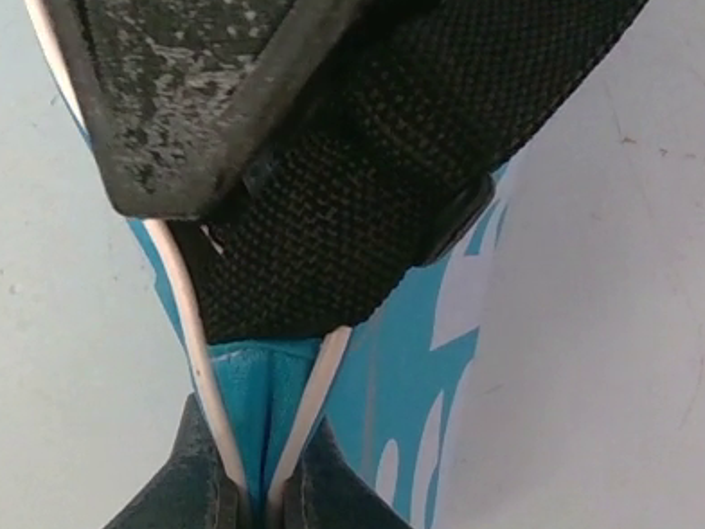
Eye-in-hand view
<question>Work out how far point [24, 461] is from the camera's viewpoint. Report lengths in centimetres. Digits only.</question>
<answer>26.6</answer>
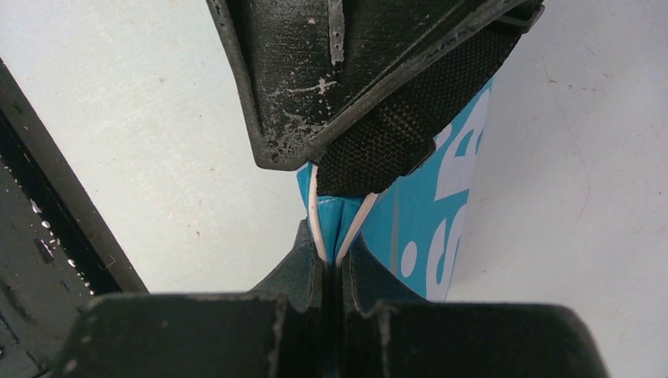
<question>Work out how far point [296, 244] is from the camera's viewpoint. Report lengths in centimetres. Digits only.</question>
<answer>11.4</answer>
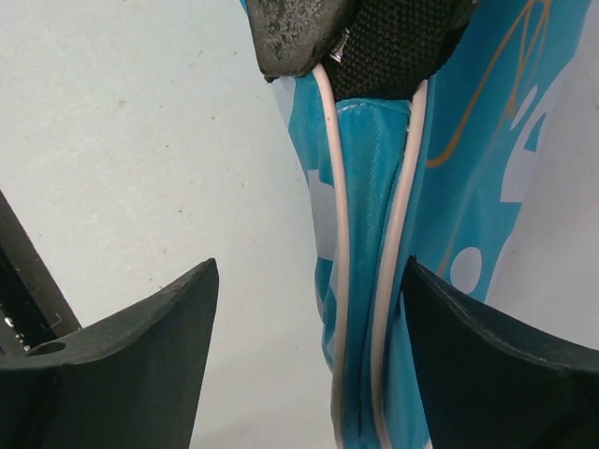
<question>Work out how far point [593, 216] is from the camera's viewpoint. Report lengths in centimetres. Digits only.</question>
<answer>29.9</answer>
